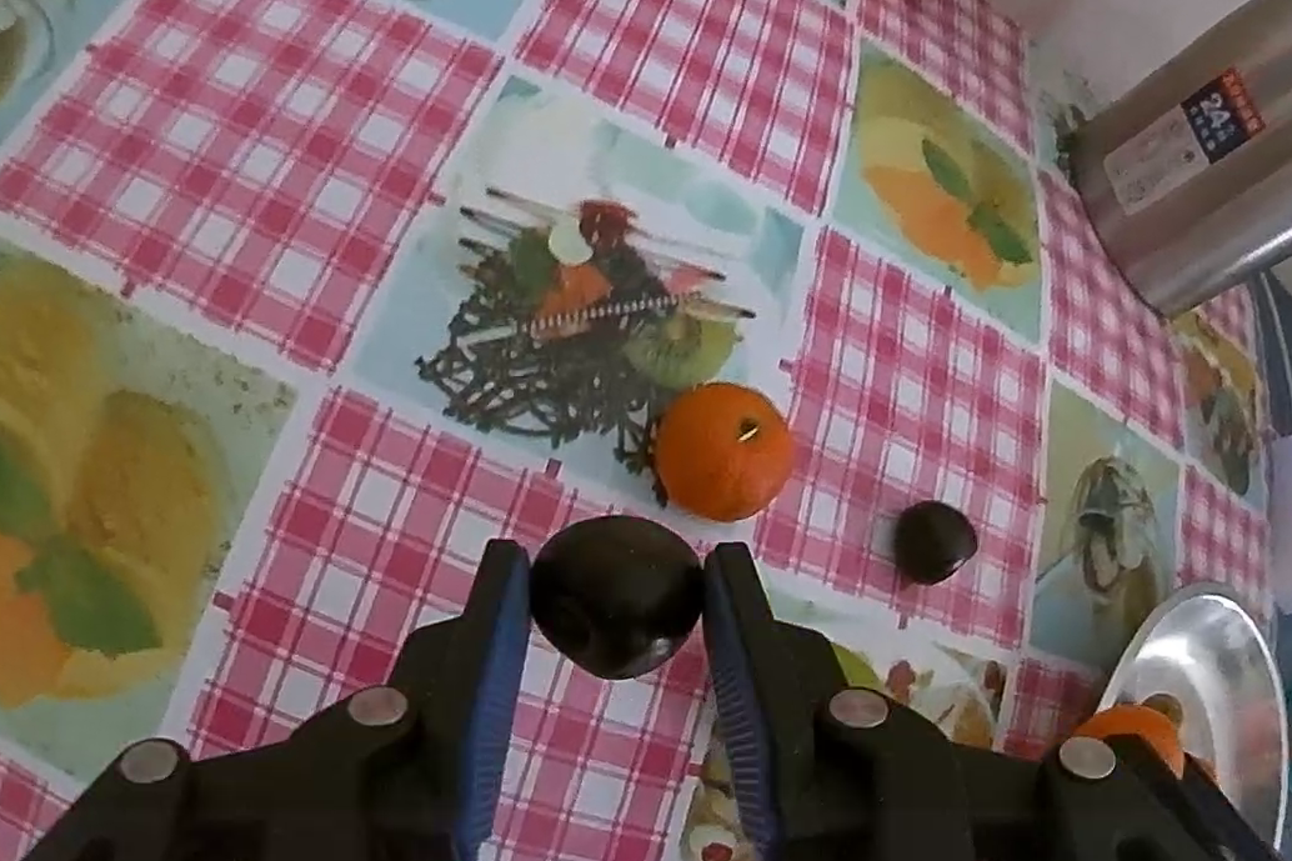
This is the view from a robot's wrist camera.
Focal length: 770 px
Is the small orange at x=721, y=436 small enough across to fit between gripper fingers set to 7.3 cm? Format: JSON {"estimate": true}
Work out the camera-relative left/right, up/down and forward/back move that takes the green fruit at x=680, y=351 to the spot where the small orange at x=721, y=436 is. Give it in centimeters. Use signs: + is right and up and forward. Format: JSON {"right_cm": 0.7, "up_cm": -2.2, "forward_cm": -3.7}
